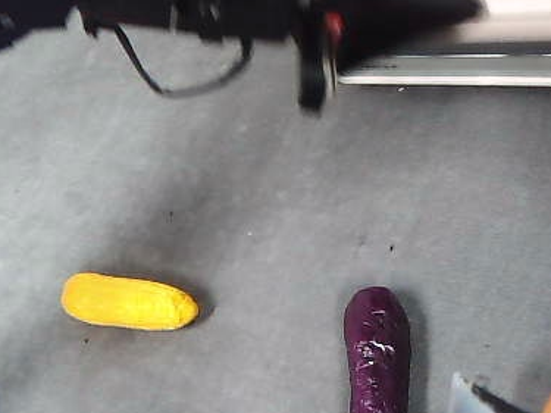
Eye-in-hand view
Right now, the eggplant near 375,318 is 31.9 cm from the gripper tips.
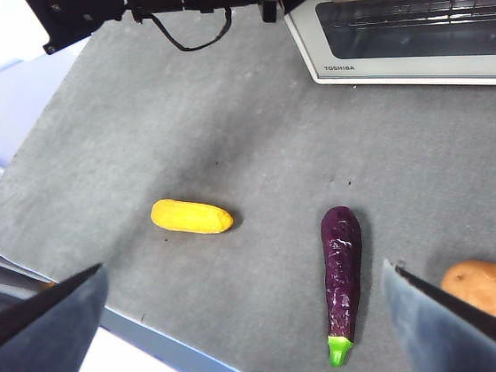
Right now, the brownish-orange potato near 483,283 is 28.7 cm from the gripper tips.
